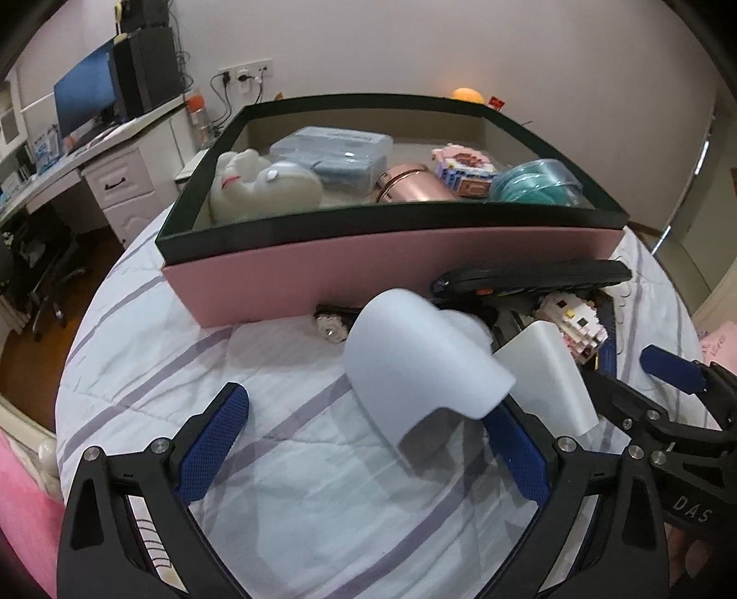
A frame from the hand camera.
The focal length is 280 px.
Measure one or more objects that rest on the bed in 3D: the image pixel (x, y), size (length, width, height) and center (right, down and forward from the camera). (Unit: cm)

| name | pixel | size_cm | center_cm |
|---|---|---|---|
| white curved plastic object | [405, 361] | [4.9, 3.7, 4.5] | [1.6, 2.8, 9.6] |

